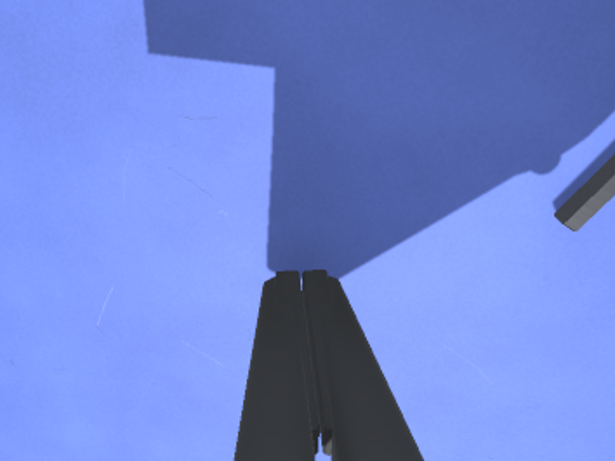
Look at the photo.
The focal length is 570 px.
Relative to the camera, the surface at 395,7 sits at a depth of 0.106 m.
Between the surface at 18,399 and the surface at 588,230, the one that lies farther from the camera is the surface at 18,399.
Along the camera's viewing axis, the surface at 21,20 is 0.112 m out.
The depth of the surface at 49,188 is 0.132 m.
